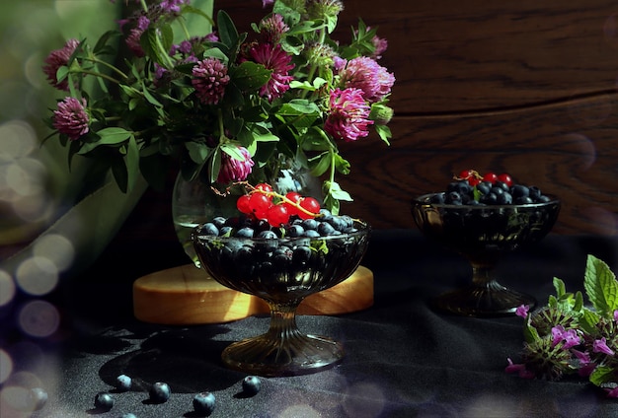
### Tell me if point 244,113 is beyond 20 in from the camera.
Yep.

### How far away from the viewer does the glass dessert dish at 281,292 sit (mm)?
About 731 mm.

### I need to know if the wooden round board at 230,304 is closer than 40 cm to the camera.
Nope.

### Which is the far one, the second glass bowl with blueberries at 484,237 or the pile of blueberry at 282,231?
The second glass bowl with blueberries.

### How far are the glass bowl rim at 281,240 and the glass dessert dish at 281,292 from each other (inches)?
About 1.5 in.

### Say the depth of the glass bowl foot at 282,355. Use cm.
About 74.9 cm.

